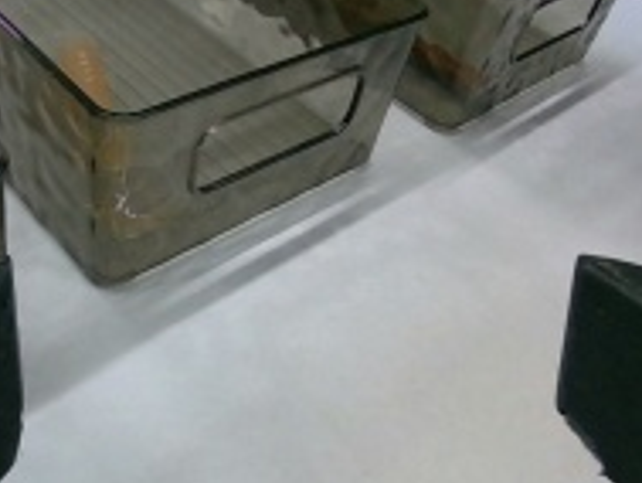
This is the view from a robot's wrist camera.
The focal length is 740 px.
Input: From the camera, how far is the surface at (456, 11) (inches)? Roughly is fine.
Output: 13 in.
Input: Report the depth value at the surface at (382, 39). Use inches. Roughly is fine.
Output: 11 in.
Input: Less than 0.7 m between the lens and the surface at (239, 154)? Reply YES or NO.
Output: YES.
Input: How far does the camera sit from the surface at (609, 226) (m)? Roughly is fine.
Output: 0.35 m.
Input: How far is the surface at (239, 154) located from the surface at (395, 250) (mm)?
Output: 81 mm.
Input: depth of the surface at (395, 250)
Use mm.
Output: 309 mm.
